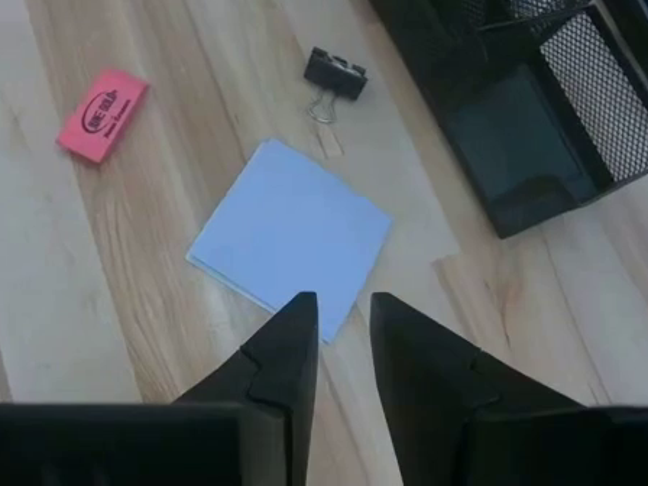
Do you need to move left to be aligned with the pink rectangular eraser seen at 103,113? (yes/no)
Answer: Yes
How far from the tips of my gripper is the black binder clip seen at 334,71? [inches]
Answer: I estimate 6.9 inches.
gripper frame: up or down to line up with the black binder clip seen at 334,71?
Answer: In the gripper frame, the vertical direction toward the black binder clip seen at 334,71 is up.
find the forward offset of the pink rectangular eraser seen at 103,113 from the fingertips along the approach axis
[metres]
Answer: Approx. 0.121 metres.
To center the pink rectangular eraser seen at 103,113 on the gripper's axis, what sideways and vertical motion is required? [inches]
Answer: You'd move 3.9 inches to the left and 1.1 inches up.
